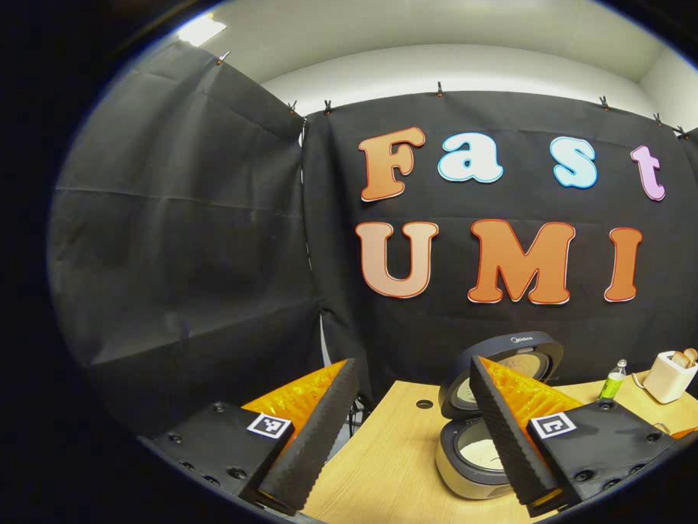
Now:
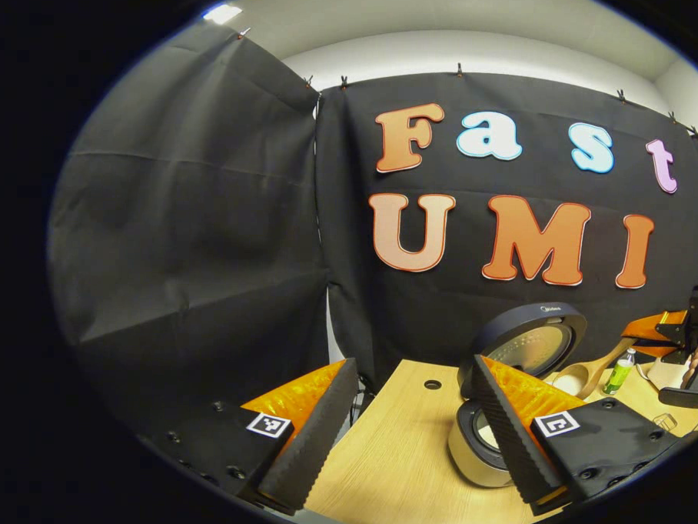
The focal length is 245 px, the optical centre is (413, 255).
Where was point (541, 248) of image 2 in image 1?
[526, 269]
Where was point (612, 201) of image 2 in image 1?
[596, 216]
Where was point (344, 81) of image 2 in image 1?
[328, 105]
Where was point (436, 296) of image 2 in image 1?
[425, 320]
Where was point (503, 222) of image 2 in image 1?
[487, 247]
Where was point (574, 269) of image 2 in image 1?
[561, 288]
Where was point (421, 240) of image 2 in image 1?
[407, 267]
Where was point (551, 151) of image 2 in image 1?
[533, 169]
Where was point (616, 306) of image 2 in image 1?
[607, 321]
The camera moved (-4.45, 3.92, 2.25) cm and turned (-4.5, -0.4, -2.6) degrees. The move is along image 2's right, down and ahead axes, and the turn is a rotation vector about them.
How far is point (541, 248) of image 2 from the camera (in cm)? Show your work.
Match in image 1: (526, 269)
Lens distortion: too large to triangulate
Depth by eye ≈ 76.2 cm
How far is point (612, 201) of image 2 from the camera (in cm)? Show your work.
Match in image 1: (596, 216)
Lens distortion: too large to triangulate
Depth by eye ≈ 66.6 cm
